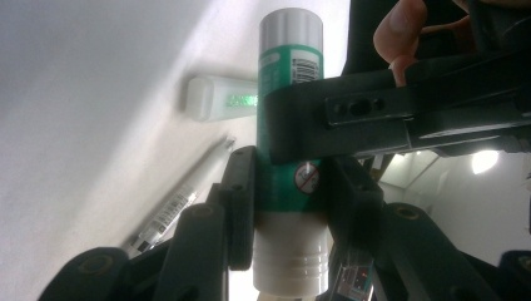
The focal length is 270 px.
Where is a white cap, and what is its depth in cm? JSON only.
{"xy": [292, 25], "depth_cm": 8.1}
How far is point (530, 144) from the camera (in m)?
0.11
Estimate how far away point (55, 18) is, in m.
0.08
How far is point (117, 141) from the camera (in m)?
0.11
